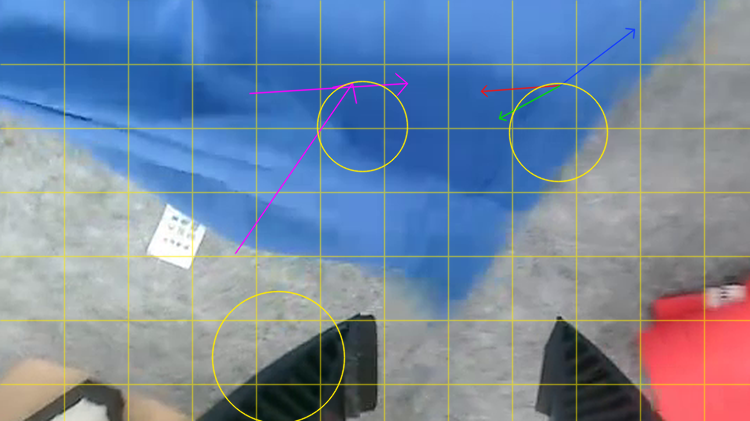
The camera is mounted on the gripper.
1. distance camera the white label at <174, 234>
21.5 cm
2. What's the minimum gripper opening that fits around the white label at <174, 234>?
1.6 cm
